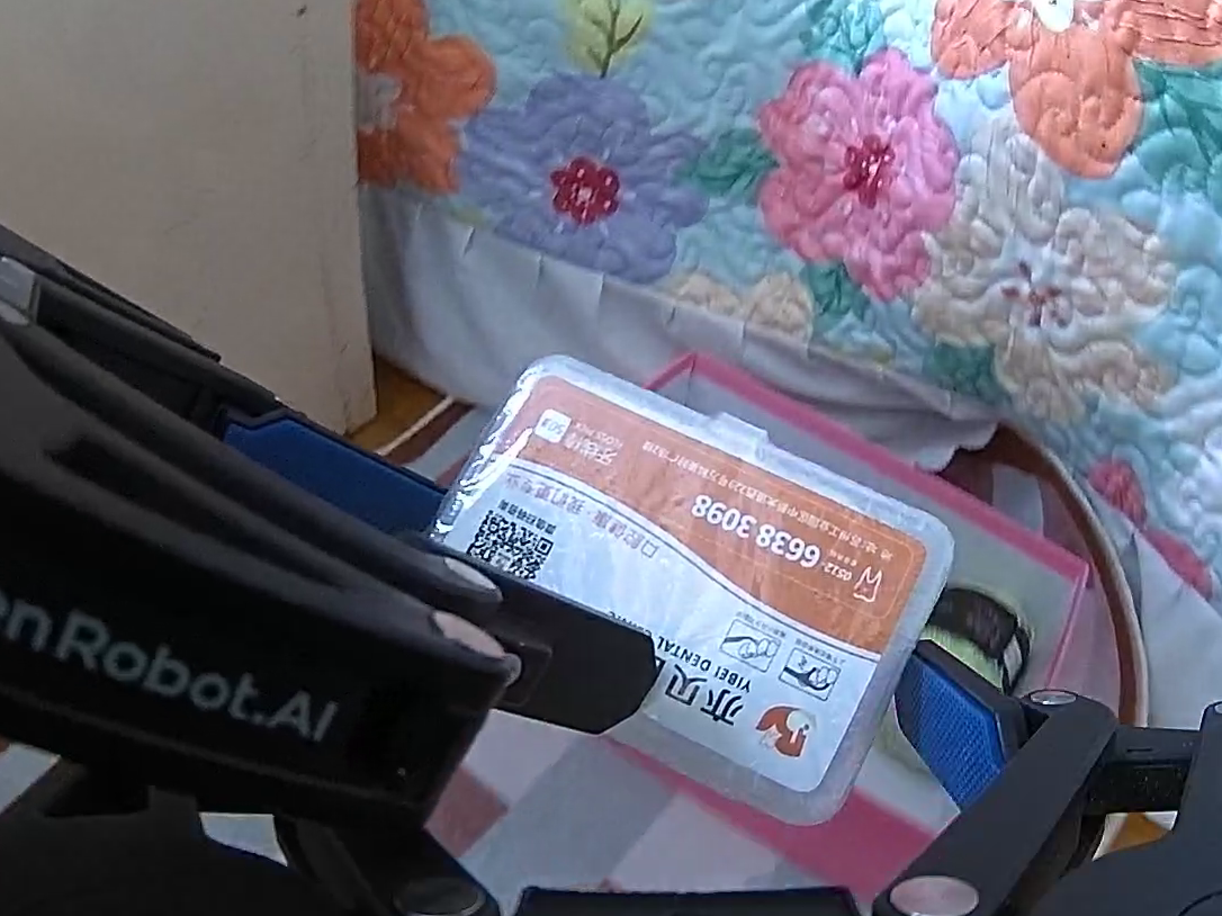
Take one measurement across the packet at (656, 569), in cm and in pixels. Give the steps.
Real size ≈ 8.0 cm
Edge pixels: (464, 474), (894, 687)
Size in the image = √((894 − 464)² + (687 − 474)²) = 480 px
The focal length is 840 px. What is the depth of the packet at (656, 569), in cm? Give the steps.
Distance = focal length × real size ÷ size in the image = 840 × 8.0 ÷ 480 = 14.0 cm
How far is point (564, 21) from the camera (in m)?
0.442
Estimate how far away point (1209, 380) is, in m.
0.346
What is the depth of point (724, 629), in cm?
12.6
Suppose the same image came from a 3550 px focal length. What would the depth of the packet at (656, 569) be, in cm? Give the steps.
Distance = focal length × real size ÷ size in the image = 3550 × 8.0 ÷ 480 = 59.2 cm
